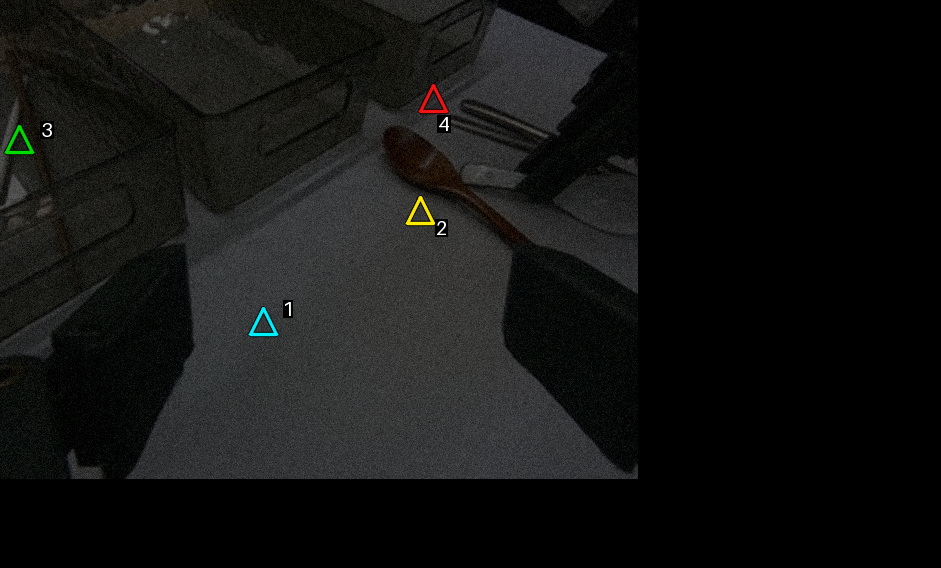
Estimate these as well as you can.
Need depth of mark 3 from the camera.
approximately 309 millimetres
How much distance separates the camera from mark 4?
approximately 403 millimetres
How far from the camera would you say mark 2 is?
approximately 310 millimetres
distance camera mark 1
approximately 243 millimetres
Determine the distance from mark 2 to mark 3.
approximately 288 millimetres
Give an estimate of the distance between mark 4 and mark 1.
approximately 271 millimetres
